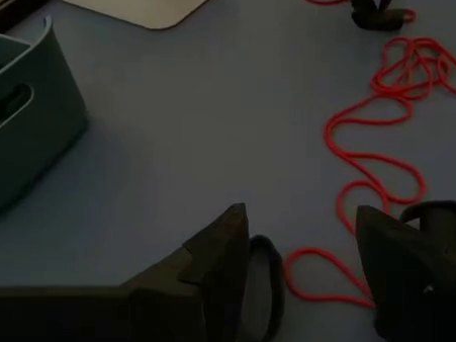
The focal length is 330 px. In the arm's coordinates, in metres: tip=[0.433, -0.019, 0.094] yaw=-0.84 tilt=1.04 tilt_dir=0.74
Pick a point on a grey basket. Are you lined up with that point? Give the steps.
Grey basket: at (35, 112)
Going straight down, the gripper lands at: (295, 303)
Gap right in the image ≈ -0.165 m
Gap up in the image ≈ 0.102 m
Image right, in the arm's axes = (cos(yaw), sin(yaw)) = (cos(-0.84), sin(-0.84)) = (0.667, -0.745)
Image up, in the arm's axes = (-sin(yaw), cos(yaw)) = (0.745, 0.667)
Move = gap right · image right + gap up · image up = -0.165 · (0.667, -0.745) + 0.102 · (0.745, 0.667) = (-0.034, 0.191) m
Goal = tip + move = (0.433, -0.019) + (-0.034, 0.191) = (0.399, 0.172) m
Distance to move = √((-0.034)² + 0.191²) = 0.194 m
Lined up (within 0.02 m)? 0.194 ≥ 0.02, so no
